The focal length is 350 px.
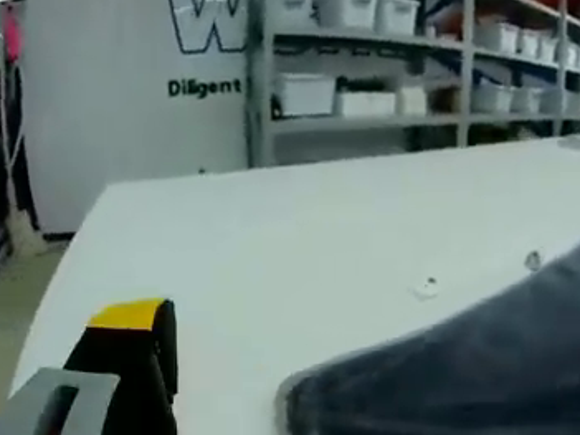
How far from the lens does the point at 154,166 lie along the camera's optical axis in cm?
238.0

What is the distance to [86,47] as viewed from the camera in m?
1.90

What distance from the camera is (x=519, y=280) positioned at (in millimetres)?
361

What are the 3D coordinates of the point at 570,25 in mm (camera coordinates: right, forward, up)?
(3056, 2521, 2065)

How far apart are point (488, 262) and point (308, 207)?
33.5 cm

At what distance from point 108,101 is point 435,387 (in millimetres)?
2475

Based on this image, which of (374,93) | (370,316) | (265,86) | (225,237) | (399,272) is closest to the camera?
(370,316)

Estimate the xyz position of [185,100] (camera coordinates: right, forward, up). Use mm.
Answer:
(-761, 2299, 773)

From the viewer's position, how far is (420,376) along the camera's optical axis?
0.26 m

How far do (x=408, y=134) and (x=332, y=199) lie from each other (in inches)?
98.86

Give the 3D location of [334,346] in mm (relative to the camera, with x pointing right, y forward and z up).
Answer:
(36, 313, -121)

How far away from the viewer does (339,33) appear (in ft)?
5.92

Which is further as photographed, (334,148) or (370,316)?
(334,148)

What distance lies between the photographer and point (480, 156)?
96.9 centimetres

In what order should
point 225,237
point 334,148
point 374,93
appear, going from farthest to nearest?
point 334,148 → point 374,93 → point 225,237

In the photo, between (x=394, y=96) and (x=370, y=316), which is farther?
(x=394, y=96)

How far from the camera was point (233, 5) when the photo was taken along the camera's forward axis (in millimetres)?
2143

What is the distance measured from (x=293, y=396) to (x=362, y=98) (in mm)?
2339

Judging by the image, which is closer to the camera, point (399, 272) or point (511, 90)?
point (399, 272)

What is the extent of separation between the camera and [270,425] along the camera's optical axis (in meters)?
0.23

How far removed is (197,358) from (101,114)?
232.1cm

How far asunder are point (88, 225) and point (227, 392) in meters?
0.45

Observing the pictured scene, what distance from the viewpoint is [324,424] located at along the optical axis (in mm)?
225
